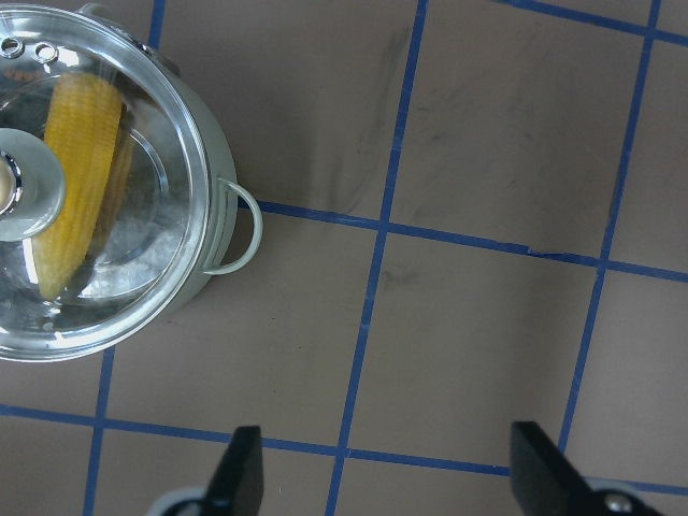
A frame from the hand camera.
<question>What is the depth value of the surface at (500, 124), in cm? Digits only.</question>
<answer>49.9</answer>
<question>I'd like to know which is nearer the camera: the surface at (67, 54) or the surface at (378, 390).</question>
<answer>surface at (67, 54)</answer>
<question>The surface at (218, 410) or the surface at (43, 65): which one is nearer the camera?</question>
<answer>surface at (43, 65)</answer>
<question>What is the true 3D distance from the surface at (500, 124) to the surface at (144, 25), in cm? Digits only.</question>
<answer>35.2</answer>
<question>Give the 3D distance separating the surface at (43, 65) and the surface at (378, 390). [cm] Digits only.</question>
<answer>40.8</answer>
<question>Range to the surface at (144, 25), in cm? Digits only.</question>
<answer>45.7</answer>
<question>Does the surface at (274, 323) sit beyond the 80 centimetres mark from the camera?</question>
<answer>No</answer>
